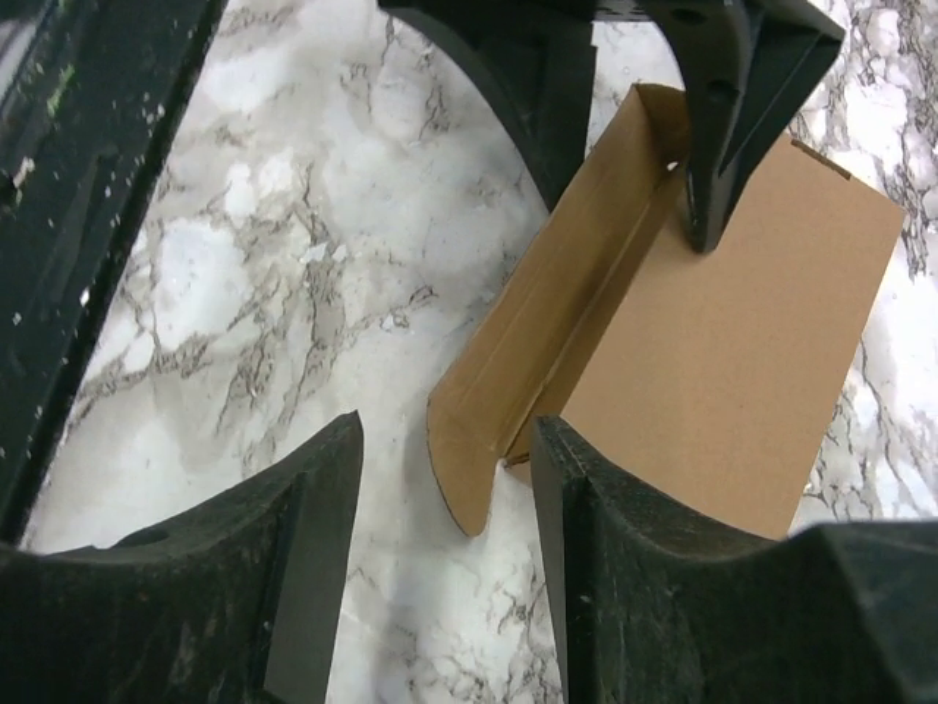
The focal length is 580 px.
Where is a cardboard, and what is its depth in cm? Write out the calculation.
Pixel: (698, 367)
Opposite edges: (505, 286), (829, 415)
Span in the image = sqrt((829 - 505)**2 + (415 - 286)**2) = 349 px
True span ~ 13.2 cm
Distance from the camera = focal length * true span / span in the image = 580 * 13.2 / 349 = 21.9 cm
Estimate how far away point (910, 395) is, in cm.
28.6
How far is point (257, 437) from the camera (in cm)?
22.9
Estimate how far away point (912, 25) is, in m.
0.36
